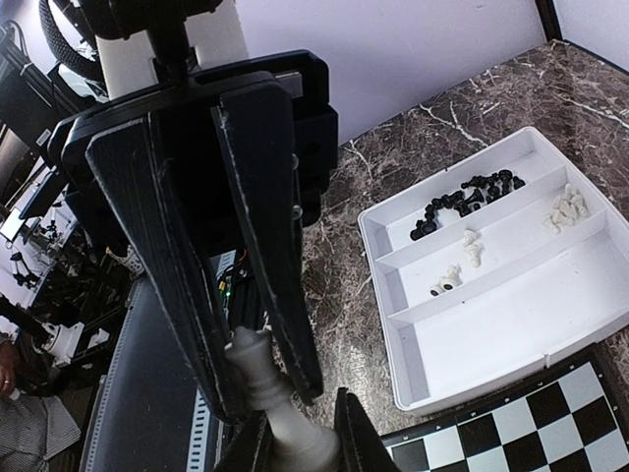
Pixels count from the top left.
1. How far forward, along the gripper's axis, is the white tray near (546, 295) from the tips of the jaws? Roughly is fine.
About 6 inches.
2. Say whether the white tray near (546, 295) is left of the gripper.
No.
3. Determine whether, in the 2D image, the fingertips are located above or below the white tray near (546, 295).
Below.
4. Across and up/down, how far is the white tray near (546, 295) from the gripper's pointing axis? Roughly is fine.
Right 9 inches; down 3 inches.
